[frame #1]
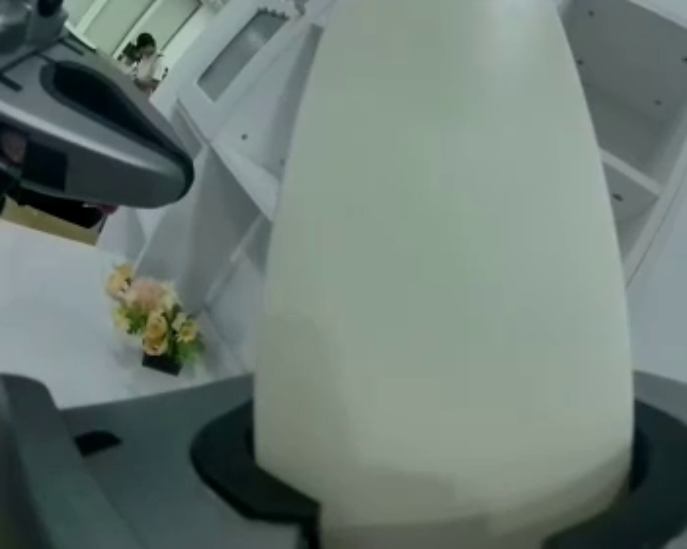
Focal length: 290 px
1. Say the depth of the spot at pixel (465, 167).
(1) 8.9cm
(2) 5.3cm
2
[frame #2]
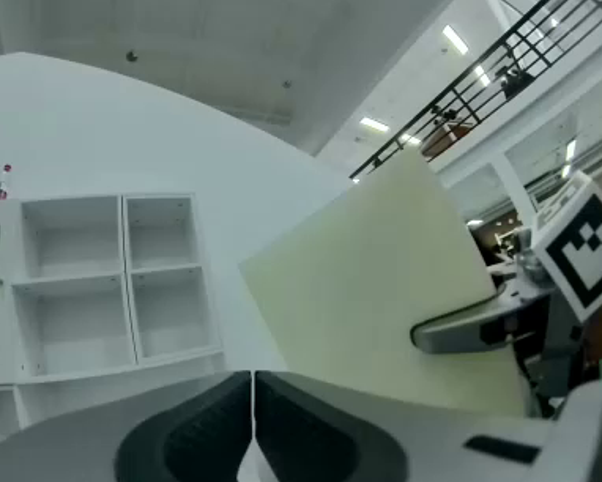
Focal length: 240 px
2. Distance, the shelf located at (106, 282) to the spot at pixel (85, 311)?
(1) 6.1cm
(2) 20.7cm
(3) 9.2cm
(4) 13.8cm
2
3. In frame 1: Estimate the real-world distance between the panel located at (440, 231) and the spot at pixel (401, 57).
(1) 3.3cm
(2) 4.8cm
2
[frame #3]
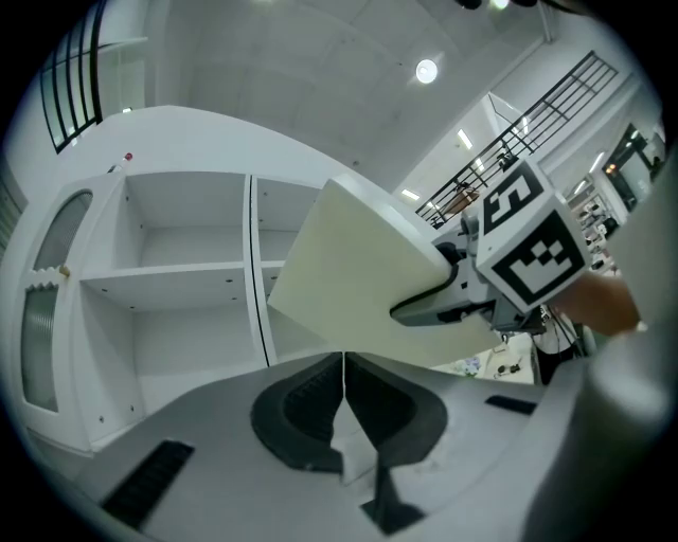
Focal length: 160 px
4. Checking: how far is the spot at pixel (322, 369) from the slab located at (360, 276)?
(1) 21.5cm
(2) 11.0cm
2
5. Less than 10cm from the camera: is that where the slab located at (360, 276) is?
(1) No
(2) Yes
1
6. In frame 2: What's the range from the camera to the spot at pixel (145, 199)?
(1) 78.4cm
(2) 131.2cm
1
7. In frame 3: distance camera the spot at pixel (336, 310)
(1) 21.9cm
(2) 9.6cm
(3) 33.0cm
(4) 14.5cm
1
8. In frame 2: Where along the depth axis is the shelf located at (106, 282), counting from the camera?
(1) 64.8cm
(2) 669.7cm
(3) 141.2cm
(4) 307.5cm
1
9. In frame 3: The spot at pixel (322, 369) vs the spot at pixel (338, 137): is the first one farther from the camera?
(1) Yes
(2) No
2
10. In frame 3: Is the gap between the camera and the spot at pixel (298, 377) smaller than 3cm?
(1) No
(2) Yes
1
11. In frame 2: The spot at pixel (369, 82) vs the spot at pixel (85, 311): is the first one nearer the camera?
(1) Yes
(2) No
2
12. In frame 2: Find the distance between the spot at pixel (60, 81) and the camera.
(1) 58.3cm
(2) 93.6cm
2
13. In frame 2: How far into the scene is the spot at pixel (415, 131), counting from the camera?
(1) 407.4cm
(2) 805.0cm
1
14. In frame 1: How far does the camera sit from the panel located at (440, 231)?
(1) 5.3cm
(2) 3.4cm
1
